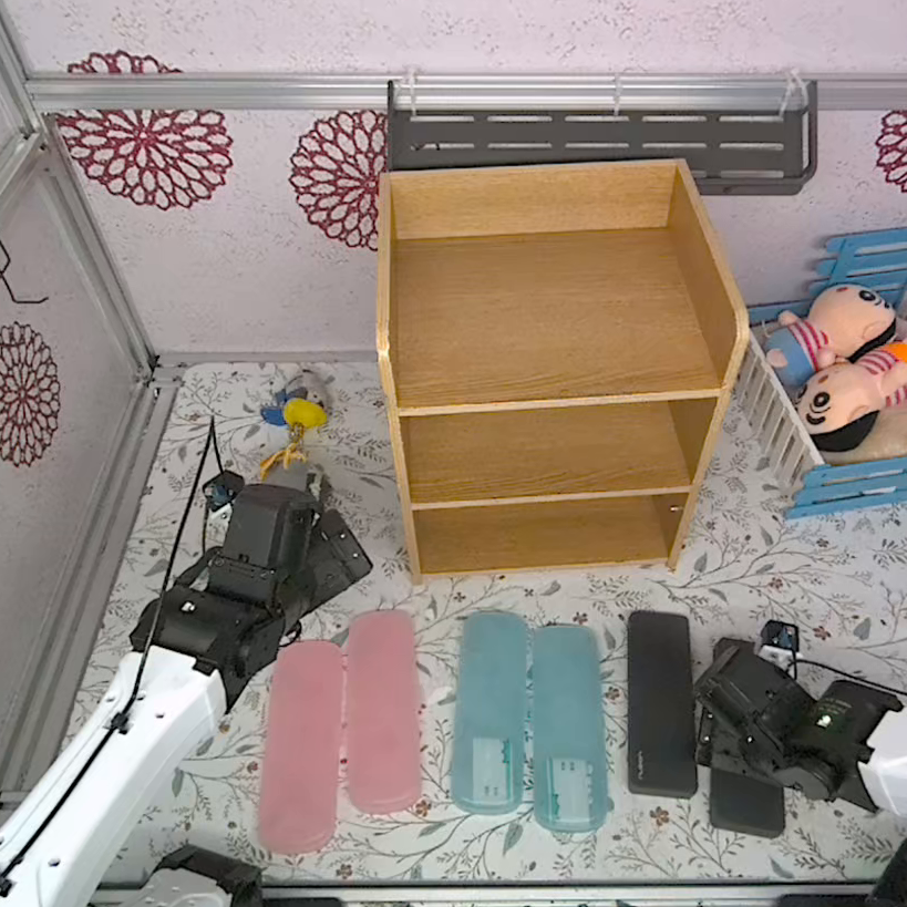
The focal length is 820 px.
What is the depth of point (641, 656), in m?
0.920
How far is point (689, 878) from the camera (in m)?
0.799
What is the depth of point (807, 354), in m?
1.092
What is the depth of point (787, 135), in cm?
94.7
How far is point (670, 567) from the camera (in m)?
1.011
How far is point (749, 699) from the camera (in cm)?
66.5
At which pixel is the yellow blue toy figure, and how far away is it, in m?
(291, 405), 1.131 m
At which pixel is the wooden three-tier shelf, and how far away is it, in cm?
(563, 350), 80.5 cm
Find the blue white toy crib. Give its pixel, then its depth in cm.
(903, 370), 99.7 cm
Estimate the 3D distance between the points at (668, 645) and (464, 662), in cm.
22.9
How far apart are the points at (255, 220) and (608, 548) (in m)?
0.633
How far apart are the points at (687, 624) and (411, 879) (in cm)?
39.9
